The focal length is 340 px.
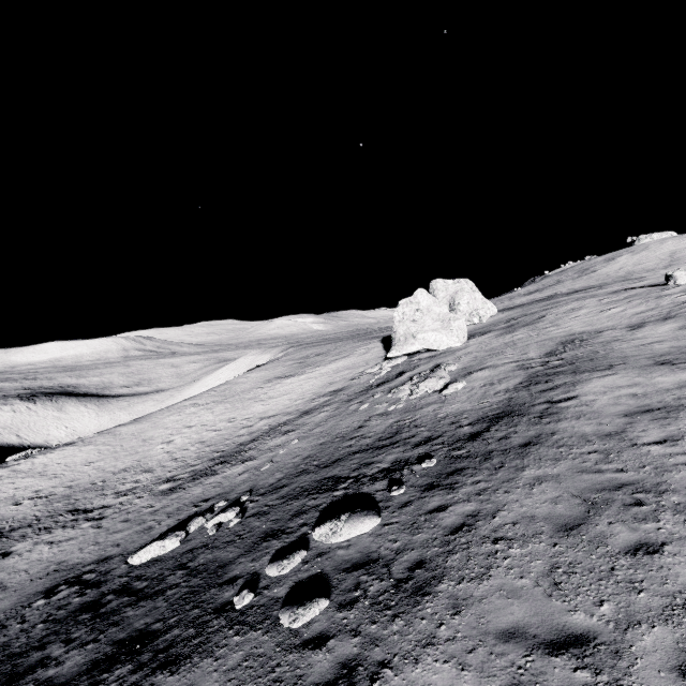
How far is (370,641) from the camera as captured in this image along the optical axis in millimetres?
5848

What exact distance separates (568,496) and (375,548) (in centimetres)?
458

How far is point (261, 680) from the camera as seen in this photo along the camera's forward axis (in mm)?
5926

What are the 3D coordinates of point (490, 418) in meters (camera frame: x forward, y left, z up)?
(13.48, -5.79, -2.97)

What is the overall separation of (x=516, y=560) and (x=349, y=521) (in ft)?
14.4

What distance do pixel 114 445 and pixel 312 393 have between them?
22.8 meters

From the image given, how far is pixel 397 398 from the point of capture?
2139 centimetres

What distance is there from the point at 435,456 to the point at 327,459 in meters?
5.96

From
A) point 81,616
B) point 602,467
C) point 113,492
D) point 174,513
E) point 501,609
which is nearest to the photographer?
point 501,609

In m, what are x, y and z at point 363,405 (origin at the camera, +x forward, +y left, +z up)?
(22.73, -1.39, -4.16)

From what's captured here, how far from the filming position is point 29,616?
1200 centimetres

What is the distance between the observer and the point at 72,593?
1262 cm

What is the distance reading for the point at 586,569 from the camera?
5.77 meters

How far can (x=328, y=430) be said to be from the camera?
840 inches

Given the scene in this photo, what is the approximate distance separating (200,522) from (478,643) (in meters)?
12.8

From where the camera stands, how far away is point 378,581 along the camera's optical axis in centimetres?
720

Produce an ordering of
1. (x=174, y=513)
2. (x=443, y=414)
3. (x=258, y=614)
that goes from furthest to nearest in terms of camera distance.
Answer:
(x=174, y=513) > (x=443, y=414) > (x=258, y=614)

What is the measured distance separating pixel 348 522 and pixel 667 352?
14.8m

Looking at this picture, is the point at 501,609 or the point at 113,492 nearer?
the point at 501,609

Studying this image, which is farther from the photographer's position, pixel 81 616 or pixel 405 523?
pixel 81 616

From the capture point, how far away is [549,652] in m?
4.74

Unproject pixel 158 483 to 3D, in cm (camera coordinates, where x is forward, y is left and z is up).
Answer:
(2470, 1332, -1015)
